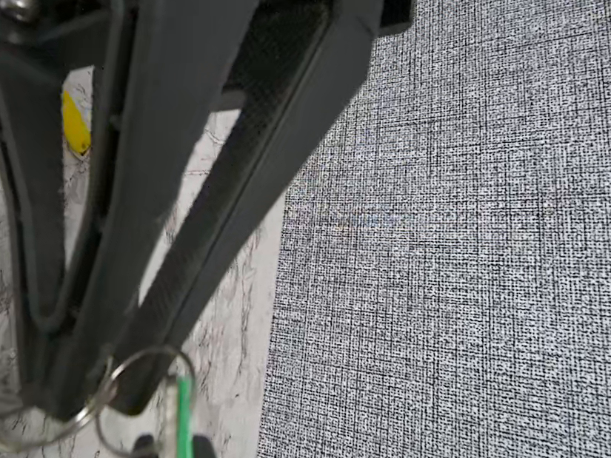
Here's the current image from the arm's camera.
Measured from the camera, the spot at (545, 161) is 661 millimetres away.
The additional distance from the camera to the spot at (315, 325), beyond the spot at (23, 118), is 613 millimetres.
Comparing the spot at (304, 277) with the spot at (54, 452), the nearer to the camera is the spot at (54, 452).
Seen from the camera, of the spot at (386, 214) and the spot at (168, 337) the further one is the spot at (386, 214).
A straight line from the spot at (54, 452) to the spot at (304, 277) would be 428 millimetres long.
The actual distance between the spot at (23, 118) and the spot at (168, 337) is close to 49 millimetres.
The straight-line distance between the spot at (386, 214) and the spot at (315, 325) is 167 millimetres.
